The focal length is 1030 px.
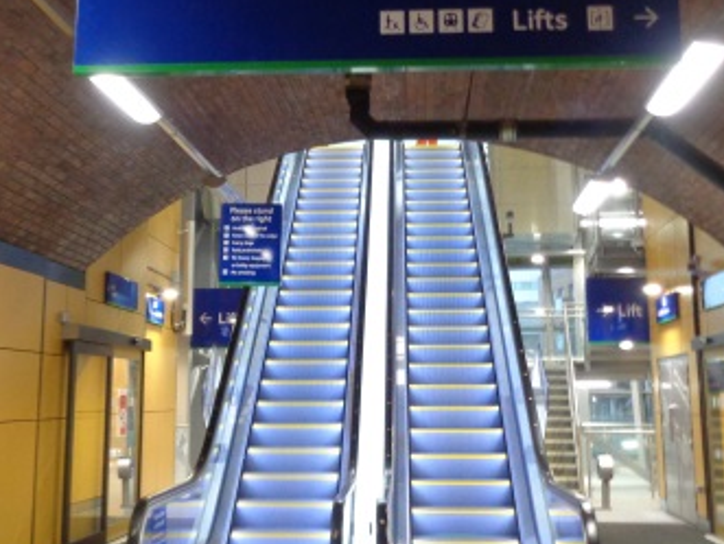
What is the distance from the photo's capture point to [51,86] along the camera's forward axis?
706cm

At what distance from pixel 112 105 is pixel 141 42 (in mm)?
4381

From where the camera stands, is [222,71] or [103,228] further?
[103,228]

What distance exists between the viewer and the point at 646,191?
437 inches

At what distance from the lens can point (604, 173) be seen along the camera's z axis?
35.1 feet

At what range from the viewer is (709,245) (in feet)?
41.8

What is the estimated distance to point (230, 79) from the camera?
27.2 ft

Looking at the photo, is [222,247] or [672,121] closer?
[672,121]

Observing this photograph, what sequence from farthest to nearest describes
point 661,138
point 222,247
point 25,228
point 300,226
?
1. point 300,226
2. point 222,247
3. point 25,228
4. point 661,138

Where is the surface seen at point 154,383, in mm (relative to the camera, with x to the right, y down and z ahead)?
(-2879, 1532, 14365)

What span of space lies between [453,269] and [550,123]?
20.2 ft

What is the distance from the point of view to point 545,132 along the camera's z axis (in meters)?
7.11

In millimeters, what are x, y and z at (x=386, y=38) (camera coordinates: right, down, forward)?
(86, -840, 3664)

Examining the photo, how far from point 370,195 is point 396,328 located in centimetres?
389

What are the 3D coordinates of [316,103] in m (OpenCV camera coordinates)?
(-0.42, -1.52, 9.24)

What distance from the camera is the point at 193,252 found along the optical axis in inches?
759

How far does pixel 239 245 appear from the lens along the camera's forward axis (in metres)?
11.6

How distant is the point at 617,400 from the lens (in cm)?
2527

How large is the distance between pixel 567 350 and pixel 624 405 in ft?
29.7

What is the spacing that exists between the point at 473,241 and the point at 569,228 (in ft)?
24.9

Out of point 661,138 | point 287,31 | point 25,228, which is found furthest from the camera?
point 25,228

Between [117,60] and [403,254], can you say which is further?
[403,254]

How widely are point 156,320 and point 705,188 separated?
7.74 m
